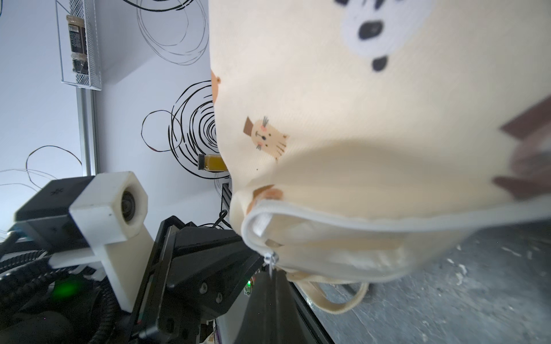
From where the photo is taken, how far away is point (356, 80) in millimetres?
78

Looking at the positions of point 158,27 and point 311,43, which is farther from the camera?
point 158,27

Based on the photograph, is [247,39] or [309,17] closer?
[309,17]

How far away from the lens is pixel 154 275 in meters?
0.131

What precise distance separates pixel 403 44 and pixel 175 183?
0.689 metres

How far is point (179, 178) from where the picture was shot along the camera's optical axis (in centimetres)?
64.6

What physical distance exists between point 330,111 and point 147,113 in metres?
0.649

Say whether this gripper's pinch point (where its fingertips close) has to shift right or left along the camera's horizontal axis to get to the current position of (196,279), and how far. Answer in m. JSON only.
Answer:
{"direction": "left", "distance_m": 0.051}

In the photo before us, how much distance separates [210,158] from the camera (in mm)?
578

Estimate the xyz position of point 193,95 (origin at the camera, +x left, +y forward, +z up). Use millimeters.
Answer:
(250, 620, 228)

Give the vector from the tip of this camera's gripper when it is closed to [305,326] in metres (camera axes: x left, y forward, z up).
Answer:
(-0.045, 0.157, -0.139)

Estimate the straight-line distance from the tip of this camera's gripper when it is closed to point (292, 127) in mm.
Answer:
77

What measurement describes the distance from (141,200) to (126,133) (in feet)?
1.894

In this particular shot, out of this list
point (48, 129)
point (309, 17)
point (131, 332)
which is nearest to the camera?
point (309, 17)

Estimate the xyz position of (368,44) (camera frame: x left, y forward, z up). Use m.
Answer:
(-0.036, 0.071, 0.044)

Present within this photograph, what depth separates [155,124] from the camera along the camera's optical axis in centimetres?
59.5

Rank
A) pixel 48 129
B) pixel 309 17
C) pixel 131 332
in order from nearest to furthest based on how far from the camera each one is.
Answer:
pixel 309 17 → pixel 131 332 → pixel 48 129

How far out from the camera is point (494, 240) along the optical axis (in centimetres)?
10.4

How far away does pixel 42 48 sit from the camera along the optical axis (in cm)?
46.0

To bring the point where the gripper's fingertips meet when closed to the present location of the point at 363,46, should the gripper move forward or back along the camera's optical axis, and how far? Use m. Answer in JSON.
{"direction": "back", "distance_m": 0.022}

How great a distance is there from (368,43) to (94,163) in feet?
2.324

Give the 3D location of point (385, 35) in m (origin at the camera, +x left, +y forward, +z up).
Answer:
(-0.040, 0.068, 0.045)

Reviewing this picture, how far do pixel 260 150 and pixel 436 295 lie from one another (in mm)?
149

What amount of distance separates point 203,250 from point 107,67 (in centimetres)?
64.0

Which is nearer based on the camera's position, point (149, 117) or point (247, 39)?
point (247, 39)

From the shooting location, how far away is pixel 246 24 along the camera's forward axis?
125 mm

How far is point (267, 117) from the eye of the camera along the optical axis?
0.408 ft
